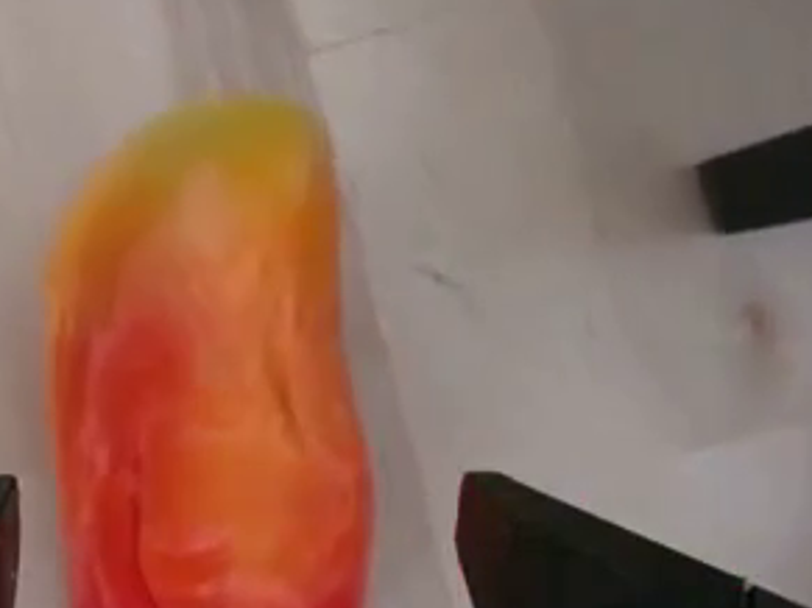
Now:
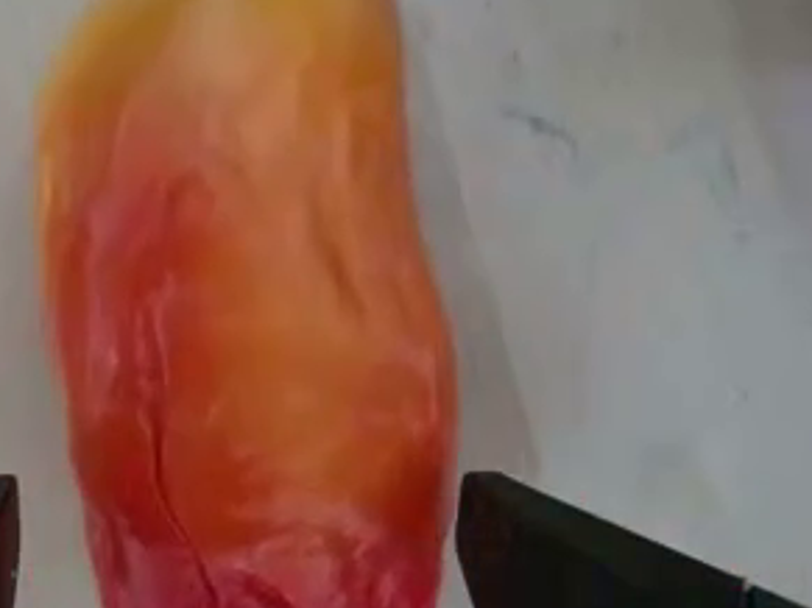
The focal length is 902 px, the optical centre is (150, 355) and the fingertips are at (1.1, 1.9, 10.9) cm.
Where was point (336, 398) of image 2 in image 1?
[279, 500]
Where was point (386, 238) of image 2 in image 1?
[321, 378]
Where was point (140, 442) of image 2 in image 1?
[122, 526]
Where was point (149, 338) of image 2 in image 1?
[133, 444]
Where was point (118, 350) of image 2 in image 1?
[109, 452]
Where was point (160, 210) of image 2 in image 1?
[149, 343]
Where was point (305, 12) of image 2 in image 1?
[268, 200]
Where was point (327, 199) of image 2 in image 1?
[278, 344]
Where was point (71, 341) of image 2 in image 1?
[68, 441]
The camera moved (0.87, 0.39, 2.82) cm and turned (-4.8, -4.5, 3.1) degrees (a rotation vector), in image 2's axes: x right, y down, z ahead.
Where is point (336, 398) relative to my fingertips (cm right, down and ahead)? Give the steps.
In image 1: (279, 500)
Lens distortion: small
With the camera's turn undone = (279, 500) rotated by (4.8, 4.5, -3.1) degrees = (356, 416)
Parallax in x = 356 - 336 = 20 px
Pixels from centre = 356 - 150 = 206 px
Depth = (focal length × move right - pixels from centre × move ahead) / parallax = (902 × 0.87 - 206 × 2.82) / 20 = (784.74 - 580.92) / 20 = 203.82 / 20 = 10.2 cm
Right of the camera = (x - centre x) × depth / focal length = (336 - 150) × 10.2 / 902 = 2.1 cm
Down from the camera = (y - centre y) × depth / focal length = (398 - 355) × 10.2 / 902 = 0.5 cm
Offset = (right, down, depth) - fingertips = (2.1, 0.5, 10.2) - (1.1, 1.9, 10.9) = (1.0, -1.4, -0.7) cm
Would the fingertips close on that exact spot? maybe
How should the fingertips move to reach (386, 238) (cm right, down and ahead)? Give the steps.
In image 1: (321, 378)
Lens distortion: small
With the camera's turn undone = (321, 378) rotated by (4.8, 4.5, -3.1) degrees = (395, 291)
Parallax in y = 291 - 238 = 53 px
Pixels from centre = 291 - 355 = -64 px
Depth = (focal length × move down - pixels from centre × move ahead) / parallax = (902 × 0.39 - (-64) × 2.82) / 53 = (351.78 - (-180.48)) / 53 = 532.26 / 53 = 10.0 cm
Right of the camera = (x - centre x) × depth / focal length = (386 - 150) × 10.0 / 902 = 2.6 cm
Down from the camera = (y - centre y) × depth / focal length = (238 - 355) × 10.0 / 902 = -1.3 cm
Offset = (right, down, depth) - fingertips = (2.6, -1.3, 10.0) - (1.1, 1.9, 10.9) = (1.5, -3.2, -0.9) cm
Would the fingertips close on that exact spot? no
